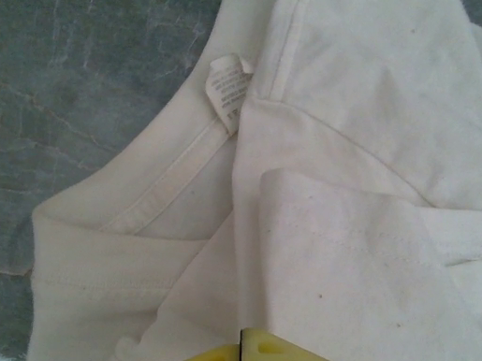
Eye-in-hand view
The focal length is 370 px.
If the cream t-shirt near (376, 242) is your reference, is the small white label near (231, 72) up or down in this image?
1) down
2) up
2) up
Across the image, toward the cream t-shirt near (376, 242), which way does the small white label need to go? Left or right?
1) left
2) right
2) right
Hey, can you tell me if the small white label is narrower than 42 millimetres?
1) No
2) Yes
2) Yes
